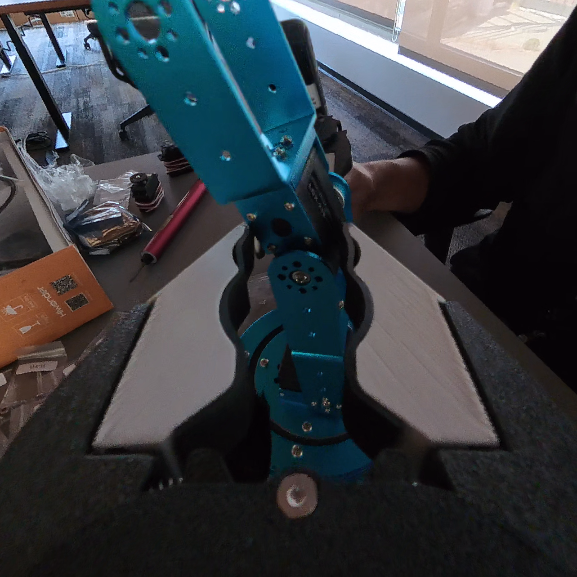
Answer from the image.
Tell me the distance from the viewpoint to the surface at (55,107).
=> The distance between the lens and the surface at (55,107) is 2.17 m.
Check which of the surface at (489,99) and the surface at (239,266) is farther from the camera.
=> Checking the surface at (489,99) against the surface at (239,266), the farther from the camera turns out to be the surface at (489,99).
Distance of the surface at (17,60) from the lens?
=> The surface at (17,60) appears at a camera distance of 3.43 m.
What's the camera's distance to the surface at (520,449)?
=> The estimated depth of the surface at (520,449) from the camera is 0.06 m.
